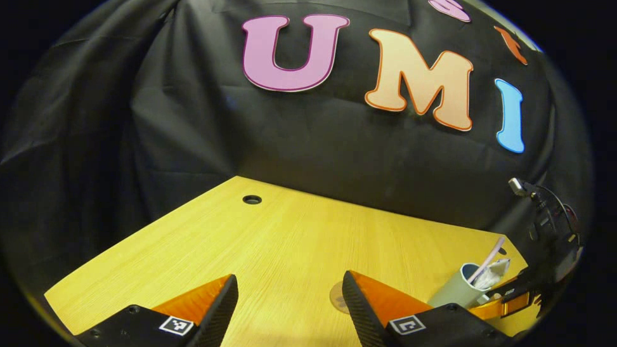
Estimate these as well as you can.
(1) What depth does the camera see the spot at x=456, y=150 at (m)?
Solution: 0.502 m
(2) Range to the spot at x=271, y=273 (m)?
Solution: 0.287 m
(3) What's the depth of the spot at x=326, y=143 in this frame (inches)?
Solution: 22.4 in
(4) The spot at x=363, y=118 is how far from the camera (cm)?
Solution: 52.8 cm
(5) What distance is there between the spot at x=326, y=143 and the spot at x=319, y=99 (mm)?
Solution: 142 mm
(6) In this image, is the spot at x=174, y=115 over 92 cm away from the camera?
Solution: no
